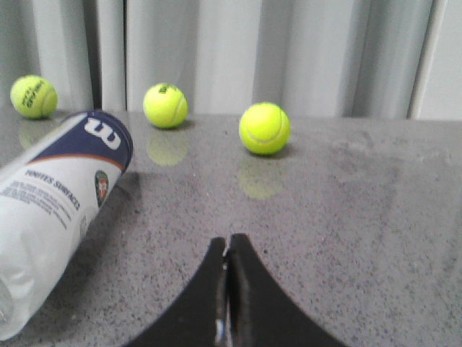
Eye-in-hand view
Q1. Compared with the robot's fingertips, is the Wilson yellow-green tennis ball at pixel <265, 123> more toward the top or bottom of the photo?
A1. top

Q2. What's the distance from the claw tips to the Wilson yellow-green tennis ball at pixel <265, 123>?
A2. 34 centimeters

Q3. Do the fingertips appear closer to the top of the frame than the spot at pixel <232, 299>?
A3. yes

